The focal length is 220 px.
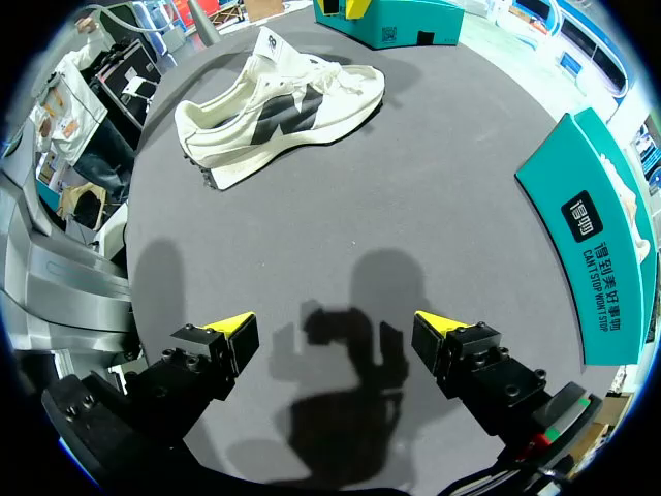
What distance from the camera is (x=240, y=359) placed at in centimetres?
8.2

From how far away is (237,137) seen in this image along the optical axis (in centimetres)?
20.7

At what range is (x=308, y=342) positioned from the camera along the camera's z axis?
198 millimetres

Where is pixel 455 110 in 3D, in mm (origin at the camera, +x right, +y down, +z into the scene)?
(200, -212, 279)

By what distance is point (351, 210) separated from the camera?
0.780ft

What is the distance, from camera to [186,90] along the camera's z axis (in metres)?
0.396

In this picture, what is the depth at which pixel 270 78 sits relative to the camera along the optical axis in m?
0.177

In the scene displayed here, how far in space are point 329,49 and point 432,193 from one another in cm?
43.4

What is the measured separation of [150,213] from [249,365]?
0.292m

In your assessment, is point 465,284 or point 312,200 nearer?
point 465,284

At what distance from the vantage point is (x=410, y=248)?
0.219m

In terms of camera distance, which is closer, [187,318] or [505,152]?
[187,318]

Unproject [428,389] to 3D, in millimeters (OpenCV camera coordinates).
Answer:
(95, 155, 170)

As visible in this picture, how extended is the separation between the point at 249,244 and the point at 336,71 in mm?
235

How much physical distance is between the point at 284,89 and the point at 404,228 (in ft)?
0.660

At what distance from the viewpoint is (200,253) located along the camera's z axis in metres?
0.238

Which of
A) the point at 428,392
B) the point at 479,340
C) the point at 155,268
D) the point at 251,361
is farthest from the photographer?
the point at 155,268

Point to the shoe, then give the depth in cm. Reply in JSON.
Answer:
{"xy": [280, 102], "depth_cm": 20.3}
